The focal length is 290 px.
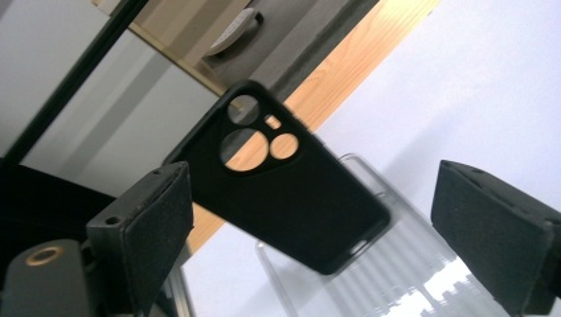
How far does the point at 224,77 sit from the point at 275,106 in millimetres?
1653

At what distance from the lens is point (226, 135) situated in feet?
0.543

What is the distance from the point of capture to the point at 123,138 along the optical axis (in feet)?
4.154

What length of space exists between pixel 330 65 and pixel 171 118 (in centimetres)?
109.7

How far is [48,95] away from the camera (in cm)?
104.1

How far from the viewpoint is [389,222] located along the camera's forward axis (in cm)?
23.4

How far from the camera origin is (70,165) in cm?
123.5

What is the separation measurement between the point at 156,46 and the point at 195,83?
211mm

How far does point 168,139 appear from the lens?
137.2 cm

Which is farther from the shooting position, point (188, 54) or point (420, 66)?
point (188, 54)

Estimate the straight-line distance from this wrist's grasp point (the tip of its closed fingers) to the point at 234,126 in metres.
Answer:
0.068

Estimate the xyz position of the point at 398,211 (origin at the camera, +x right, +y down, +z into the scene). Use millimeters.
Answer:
(98, 45, 235)

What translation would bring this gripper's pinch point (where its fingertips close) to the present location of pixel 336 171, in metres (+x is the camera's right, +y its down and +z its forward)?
(0.028, 0.002, 0.084)

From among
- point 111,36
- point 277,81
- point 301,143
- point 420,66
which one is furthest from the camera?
point 277,81

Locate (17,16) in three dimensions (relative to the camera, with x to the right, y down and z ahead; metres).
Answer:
(-0.813, -0.439, 0.885)

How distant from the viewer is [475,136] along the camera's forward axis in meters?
0.225

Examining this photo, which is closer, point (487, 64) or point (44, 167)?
point (487, 64)

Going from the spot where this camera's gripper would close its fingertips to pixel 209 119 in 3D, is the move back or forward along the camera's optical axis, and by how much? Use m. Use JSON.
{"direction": "forward", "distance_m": 0.044}

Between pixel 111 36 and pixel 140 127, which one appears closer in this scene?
pixel 111 36

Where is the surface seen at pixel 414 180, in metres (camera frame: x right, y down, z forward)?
(0.113, 0.019, 0.239)

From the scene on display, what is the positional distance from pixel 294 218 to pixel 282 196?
0.023 metres

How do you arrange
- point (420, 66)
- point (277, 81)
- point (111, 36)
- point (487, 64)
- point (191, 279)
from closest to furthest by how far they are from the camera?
1. point (487, 64)
2. point (420, 66)
3. point (191, 279)
4. point (111, 36)
5. point (277, 81)

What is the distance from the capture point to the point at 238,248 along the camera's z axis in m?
0.316

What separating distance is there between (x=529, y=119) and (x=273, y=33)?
156.7 cm

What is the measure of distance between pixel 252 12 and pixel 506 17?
1.574m

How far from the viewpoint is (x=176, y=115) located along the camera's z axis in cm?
131.9

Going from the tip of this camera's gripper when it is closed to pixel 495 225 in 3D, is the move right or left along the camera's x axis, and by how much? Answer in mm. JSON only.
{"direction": "right", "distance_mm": 42}
